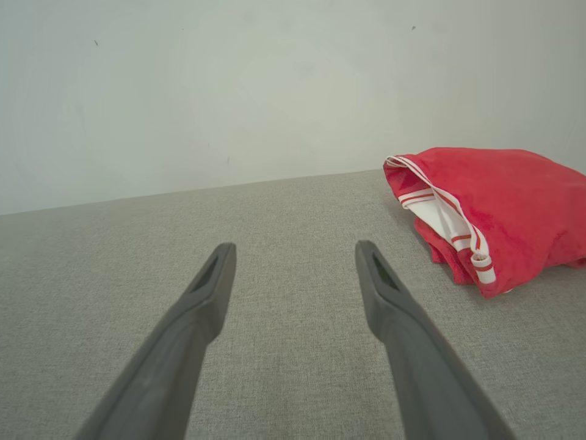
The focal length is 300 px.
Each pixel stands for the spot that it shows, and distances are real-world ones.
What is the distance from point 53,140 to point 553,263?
829 mm

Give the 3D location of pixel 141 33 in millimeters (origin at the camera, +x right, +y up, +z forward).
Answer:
(-265, 326, 557)

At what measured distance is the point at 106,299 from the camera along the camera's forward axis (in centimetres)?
26.7

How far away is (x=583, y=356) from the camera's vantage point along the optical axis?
0.173m

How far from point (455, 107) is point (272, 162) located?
0.381 metres

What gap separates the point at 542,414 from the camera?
0.497ft

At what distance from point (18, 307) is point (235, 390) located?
235 mm

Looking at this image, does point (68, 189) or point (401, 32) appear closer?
point (401, 32)

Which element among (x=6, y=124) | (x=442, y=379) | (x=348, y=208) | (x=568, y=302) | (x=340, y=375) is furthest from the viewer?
(x=6, y=124)

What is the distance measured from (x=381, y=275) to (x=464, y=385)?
0.043 m

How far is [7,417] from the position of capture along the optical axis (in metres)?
0.189

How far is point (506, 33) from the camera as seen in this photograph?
0.539 meters

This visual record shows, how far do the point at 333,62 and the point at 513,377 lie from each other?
21.90 inches

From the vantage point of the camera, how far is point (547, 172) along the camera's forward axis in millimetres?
269

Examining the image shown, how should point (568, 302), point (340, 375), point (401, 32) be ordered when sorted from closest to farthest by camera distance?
1. point (340, 375)
2. point (568, 302)
3. point (401, 32)

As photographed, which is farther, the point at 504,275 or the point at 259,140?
the point at 259,140

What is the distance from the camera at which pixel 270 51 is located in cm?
56.3

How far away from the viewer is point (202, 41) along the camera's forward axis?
56.0cm

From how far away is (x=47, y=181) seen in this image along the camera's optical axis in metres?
0.674

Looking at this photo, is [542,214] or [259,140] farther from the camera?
[259,140]

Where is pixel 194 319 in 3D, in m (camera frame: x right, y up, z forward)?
(-0.025, -0.026, 0.077)

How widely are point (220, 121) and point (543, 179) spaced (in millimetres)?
537

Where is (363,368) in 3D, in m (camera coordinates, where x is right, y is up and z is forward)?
(0.046, -0.096, 0.187)
